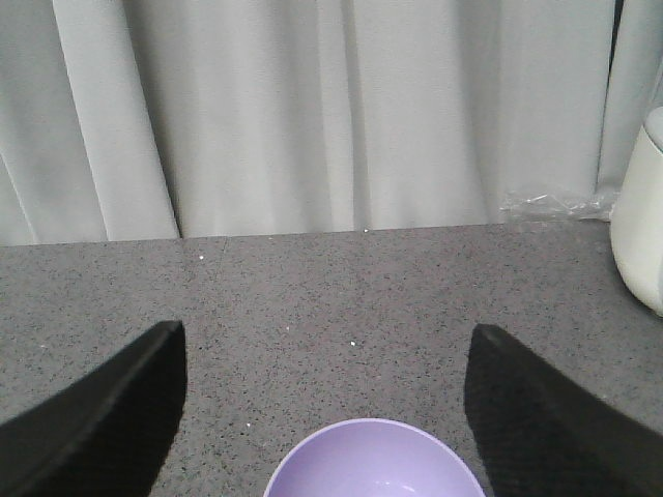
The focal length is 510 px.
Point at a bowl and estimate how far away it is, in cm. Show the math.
Location: (357, 458)
Endpoints: (284, 457), (459, 457)
Size in the image = 459 - 284 = 175 px
Actual size: about 11.2 cm
Distance = focal length * actual size / size in the image = 510 * 11.2 / 175 = 32.6 cm
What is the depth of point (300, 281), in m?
0.601
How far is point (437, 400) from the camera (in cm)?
44.0
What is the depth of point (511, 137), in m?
0.669
